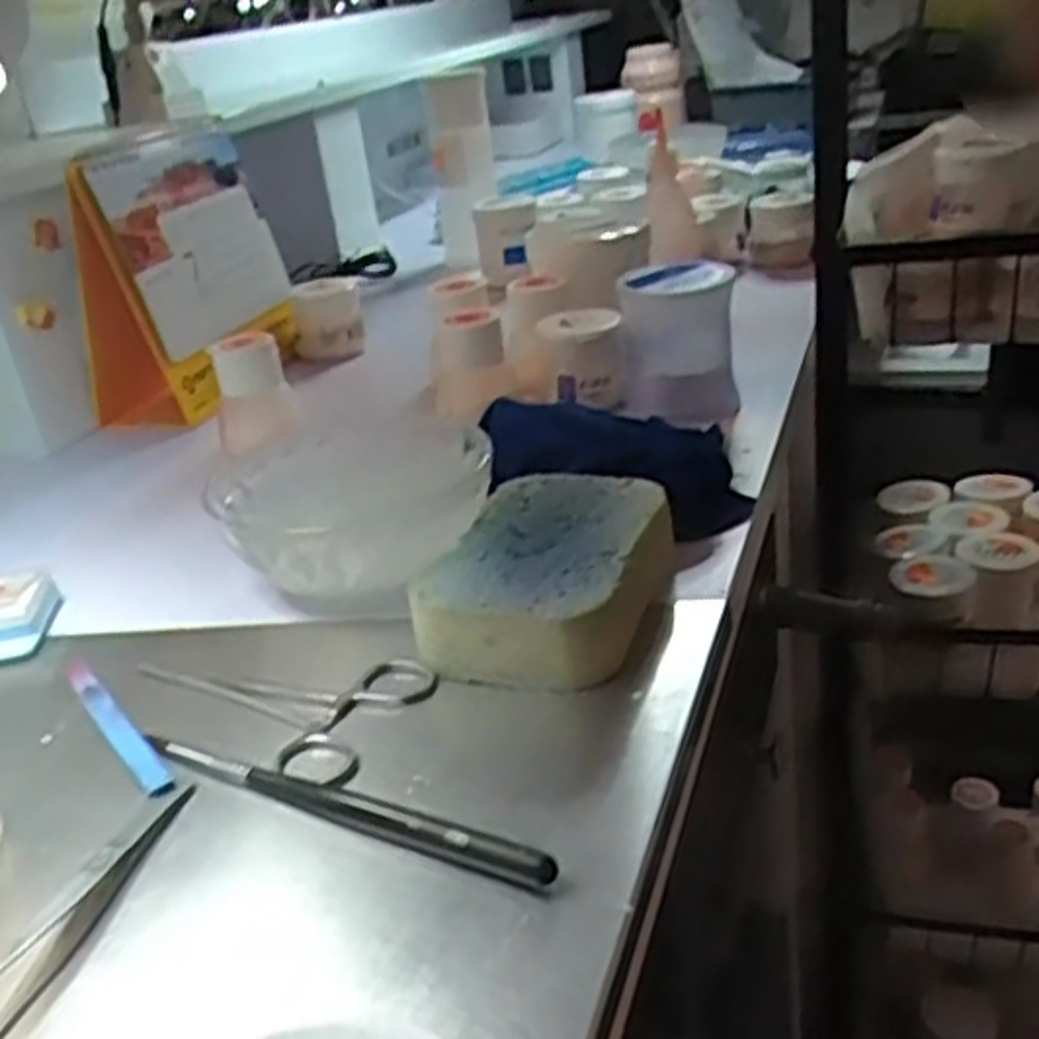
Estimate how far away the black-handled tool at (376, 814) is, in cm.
34.2
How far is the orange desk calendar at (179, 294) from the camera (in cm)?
72.6
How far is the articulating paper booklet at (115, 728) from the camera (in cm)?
39.7
